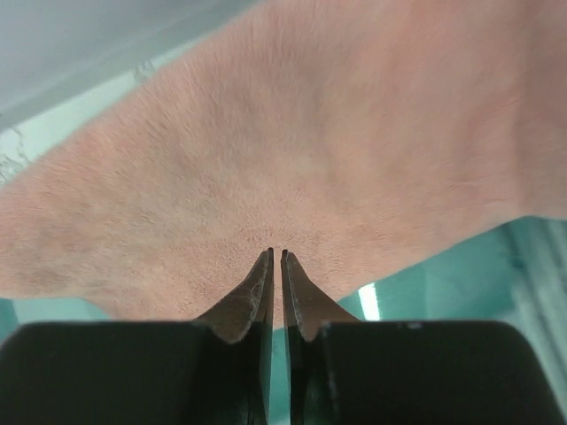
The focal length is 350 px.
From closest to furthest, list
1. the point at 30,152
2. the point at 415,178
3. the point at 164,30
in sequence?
1. the point at 415,178
2. the point at 164,30
3. the point at 30,152

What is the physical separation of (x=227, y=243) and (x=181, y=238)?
0.030 m

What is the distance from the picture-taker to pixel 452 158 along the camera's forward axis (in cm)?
20.8

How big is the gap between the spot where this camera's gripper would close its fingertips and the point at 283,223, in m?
0.073

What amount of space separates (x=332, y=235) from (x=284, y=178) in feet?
0.156

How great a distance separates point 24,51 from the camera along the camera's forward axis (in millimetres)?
243

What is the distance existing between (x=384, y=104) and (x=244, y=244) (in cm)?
12.0

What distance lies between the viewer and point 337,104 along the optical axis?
0.201 m

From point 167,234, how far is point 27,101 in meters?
0.188

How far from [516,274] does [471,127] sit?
0.109m

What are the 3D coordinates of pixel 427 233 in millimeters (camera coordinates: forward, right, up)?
(223, 94, -13)

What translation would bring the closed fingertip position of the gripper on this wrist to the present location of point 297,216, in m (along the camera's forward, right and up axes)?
(0.071, 0.012, 0.019)

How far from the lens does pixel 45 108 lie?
0.291m

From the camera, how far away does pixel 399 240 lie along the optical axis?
22.4cm

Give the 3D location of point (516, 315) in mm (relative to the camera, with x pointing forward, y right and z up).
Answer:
(235, 161, -70)

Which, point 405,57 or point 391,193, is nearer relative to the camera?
point 405,57

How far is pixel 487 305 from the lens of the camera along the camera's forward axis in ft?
0.779

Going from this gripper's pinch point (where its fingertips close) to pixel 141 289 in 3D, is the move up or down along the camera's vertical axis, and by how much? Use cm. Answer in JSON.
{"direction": "down", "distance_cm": 3.1}

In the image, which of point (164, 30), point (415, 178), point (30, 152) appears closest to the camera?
point (415, 178)

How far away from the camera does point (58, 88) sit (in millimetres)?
284

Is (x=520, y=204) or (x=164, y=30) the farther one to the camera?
(x=164, y=30)

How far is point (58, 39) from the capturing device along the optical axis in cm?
24.3

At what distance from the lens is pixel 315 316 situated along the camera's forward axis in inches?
3.23

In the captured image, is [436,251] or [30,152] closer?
[436,251]

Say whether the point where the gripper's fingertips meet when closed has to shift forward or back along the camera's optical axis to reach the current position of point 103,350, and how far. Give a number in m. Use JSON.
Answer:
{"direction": "back", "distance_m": 0.116}

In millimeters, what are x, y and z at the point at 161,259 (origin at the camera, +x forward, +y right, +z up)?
(227, -79, -31)

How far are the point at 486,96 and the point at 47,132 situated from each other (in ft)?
1.082
